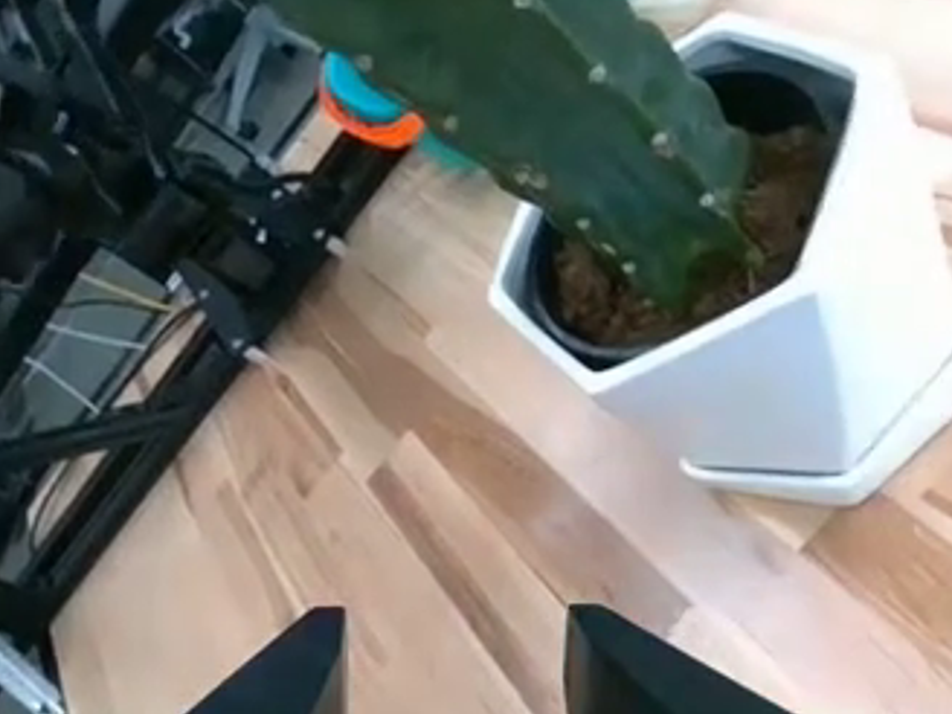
The gap between the jaw tips and the pot near (x=793, y=251) is about 23.8 cm.
